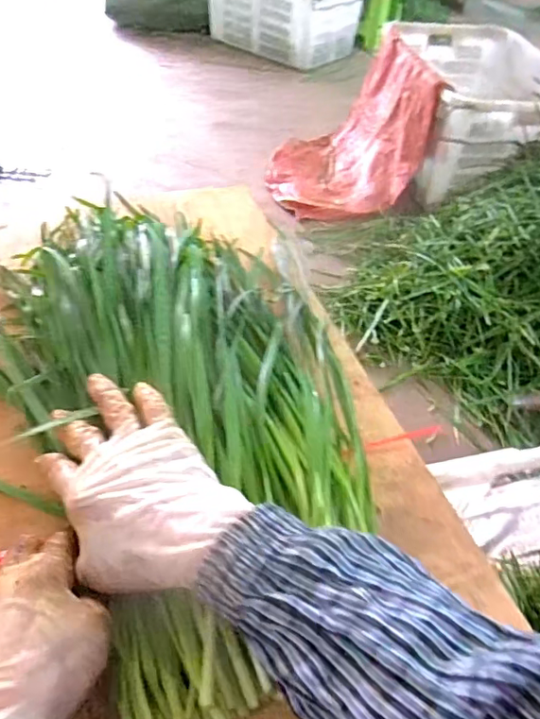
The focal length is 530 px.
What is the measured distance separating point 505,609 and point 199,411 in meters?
0.24

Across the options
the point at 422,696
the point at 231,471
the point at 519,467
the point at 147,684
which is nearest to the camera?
the point at 422,696

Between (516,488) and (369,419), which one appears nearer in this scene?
(369,419)

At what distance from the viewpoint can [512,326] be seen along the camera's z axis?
1.21 meters

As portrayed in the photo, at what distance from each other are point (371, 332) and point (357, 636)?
1.09 metres

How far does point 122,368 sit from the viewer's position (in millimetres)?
380

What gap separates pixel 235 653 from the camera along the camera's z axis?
26.3 cm

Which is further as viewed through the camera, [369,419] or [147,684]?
[369,419]

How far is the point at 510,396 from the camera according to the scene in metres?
1.15

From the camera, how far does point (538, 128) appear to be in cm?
144.1

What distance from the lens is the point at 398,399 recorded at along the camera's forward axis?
1181mm

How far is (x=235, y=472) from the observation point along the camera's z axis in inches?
12.65

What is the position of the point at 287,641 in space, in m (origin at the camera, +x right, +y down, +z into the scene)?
(0.007, 0.119, 0.219)

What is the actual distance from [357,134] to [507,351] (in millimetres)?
1018

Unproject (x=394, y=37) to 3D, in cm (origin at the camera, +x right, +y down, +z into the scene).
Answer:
(38.1, -98.4, 167.4)

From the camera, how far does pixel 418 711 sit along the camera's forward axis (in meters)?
0.18

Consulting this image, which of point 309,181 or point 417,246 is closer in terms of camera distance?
point 417,246

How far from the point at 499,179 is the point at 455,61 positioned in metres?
0.81

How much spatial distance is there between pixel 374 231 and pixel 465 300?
17.05 inches

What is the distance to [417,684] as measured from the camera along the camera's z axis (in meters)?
0.19

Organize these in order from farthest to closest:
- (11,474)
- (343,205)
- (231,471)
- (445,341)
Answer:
1. (343,205)
2. (445,341)
3. (11,474)
4. (231,471)

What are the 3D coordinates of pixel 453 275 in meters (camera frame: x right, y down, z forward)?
(0.440, -0.200, 1.289)

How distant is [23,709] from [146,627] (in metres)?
0.07
